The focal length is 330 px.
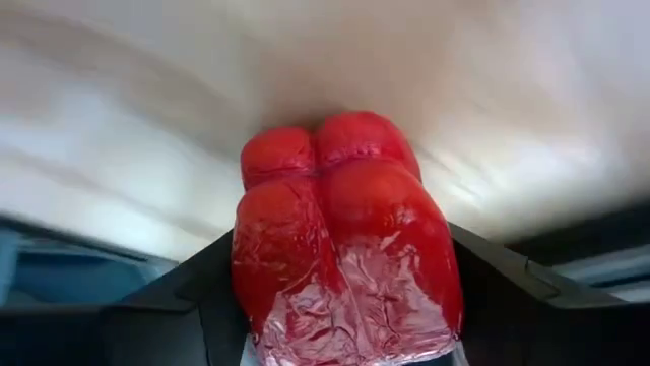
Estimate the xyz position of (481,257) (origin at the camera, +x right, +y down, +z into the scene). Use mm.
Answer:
(37, 17, 77)

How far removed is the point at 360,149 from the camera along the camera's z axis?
3.27 inches

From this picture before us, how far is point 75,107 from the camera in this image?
10.0 centimetres

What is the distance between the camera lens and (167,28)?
0.259 feet

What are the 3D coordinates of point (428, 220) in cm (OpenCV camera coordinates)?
(2.3, 0.8, 7.4)

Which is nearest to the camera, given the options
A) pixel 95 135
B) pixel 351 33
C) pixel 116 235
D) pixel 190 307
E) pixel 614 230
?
pixel 190 307

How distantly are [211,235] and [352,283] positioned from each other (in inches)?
4.57

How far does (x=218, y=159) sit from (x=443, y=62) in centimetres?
8.0

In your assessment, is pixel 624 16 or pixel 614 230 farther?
pixel 614 230

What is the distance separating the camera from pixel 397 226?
0.238 feet

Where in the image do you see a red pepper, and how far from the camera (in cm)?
(345, 244), 7.3 cm

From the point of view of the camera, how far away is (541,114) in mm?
99

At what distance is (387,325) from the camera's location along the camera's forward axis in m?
0.075

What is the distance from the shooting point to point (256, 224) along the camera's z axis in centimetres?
7.7

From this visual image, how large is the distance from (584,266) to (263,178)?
0.518 ft

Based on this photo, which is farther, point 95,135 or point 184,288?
point 95,135

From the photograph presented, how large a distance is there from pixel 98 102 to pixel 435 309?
0.110 m

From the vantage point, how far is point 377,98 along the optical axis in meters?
0.095
